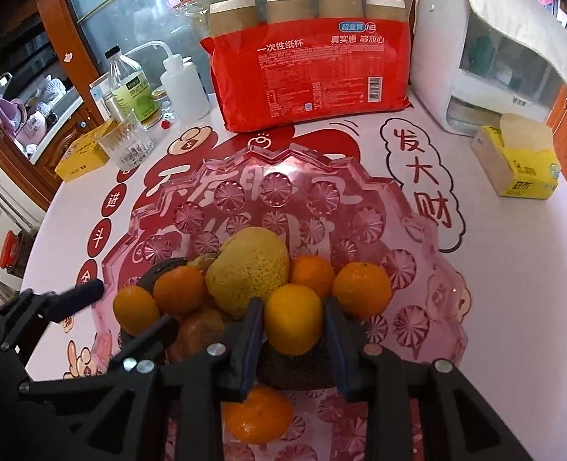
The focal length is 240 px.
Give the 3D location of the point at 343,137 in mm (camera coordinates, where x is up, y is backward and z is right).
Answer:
(127, -300, 80)

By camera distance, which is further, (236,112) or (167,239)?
(236,112)

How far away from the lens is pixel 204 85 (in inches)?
15.43

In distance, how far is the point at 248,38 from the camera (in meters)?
0.207

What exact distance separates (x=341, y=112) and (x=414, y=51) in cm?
18.6

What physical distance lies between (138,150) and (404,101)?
17.31 inches

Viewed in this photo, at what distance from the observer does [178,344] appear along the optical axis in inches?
5.32

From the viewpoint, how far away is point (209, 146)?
32.9cm

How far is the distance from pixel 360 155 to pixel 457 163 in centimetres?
14.4

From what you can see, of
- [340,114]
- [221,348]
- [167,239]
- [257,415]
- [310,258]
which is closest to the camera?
[221,348]

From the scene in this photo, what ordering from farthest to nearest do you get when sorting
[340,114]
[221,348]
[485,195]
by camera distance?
[340,114], [485,195], [221,348]

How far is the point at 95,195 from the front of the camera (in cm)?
33.2

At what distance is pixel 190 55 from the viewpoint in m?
0.379

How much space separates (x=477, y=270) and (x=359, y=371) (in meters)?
0.212

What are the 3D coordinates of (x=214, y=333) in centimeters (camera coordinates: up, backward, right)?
(-6.6, -14.1, -4.6)

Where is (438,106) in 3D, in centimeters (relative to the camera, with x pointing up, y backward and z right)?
(18.7, -26.6, 22.6)

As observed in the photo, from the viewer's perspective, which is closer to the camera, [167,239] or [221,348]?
[221,348]

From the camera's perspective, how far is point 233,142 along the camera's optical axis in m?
0.325

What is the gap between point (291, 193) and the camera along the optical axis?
20.9 centimetres

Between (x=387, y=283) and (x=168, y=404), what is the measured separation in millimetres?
139

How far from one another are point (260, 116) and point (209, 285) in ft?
0.794

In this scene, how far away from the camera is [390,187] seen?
16.4 centimetres

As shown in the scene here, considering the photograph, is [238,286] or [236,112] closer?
[238,286]
